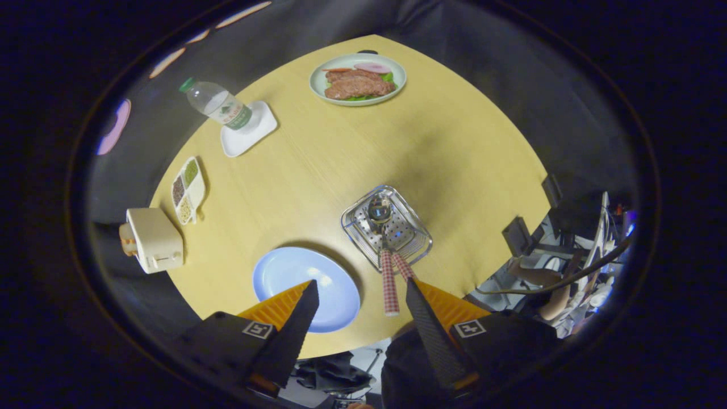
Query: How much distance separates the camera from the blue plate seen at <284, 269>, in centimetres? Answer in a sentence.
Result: The distance from the camera to the blue plate seen at <284, 269> comes out to 30.1 cm.
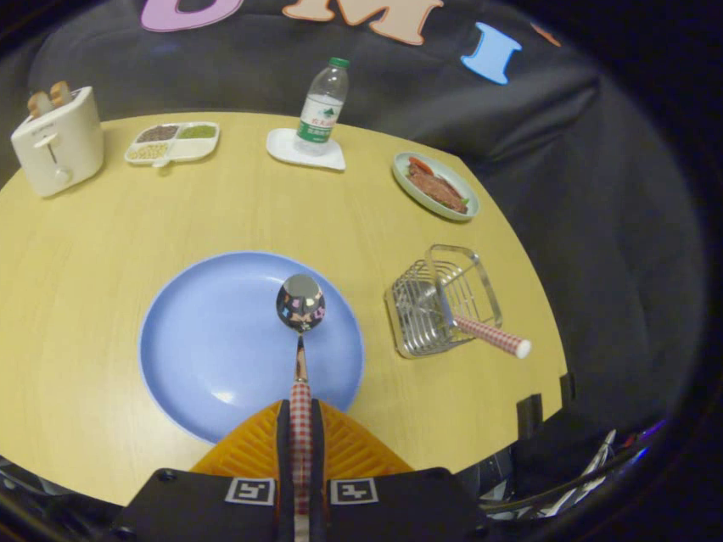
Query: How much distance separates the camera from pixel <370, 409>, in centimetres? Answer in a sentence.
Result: The distance from the camera to pixel <370, 409> comes out to 24.4 cm.
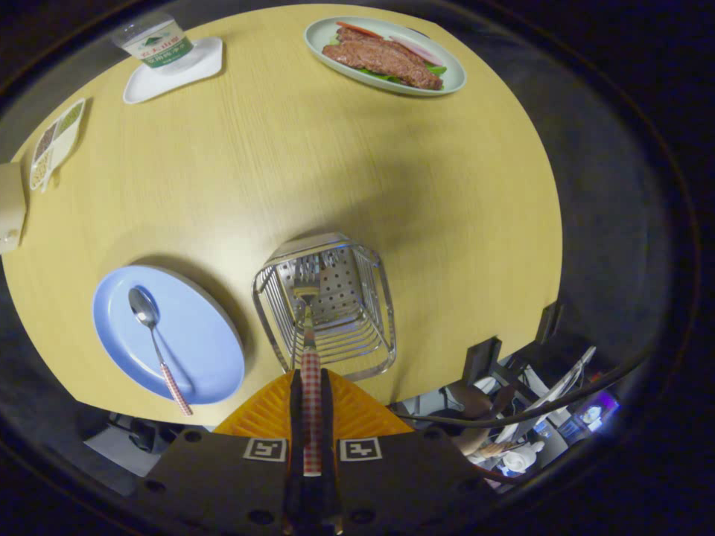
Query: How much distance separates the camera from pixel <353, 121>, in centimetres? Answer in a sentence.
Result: The distance from the camera to pixel <353, 121> comes out to 21.4 cm.
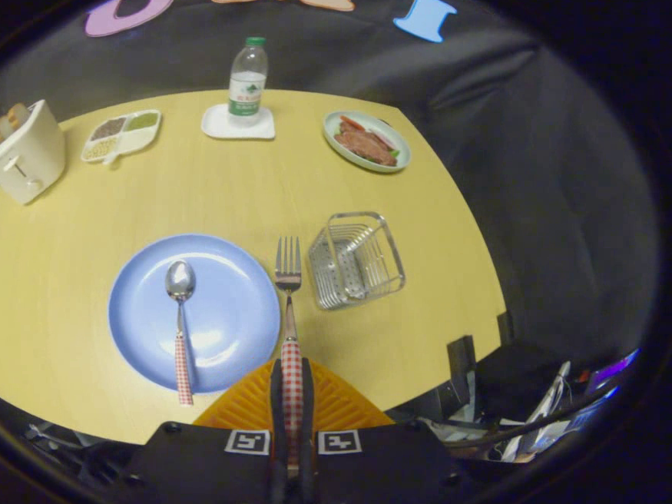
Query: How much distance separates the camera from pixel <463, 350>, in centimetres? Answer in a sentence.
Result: The distance from the camera to pixel <463, 350> comes out to 35.4 cm.
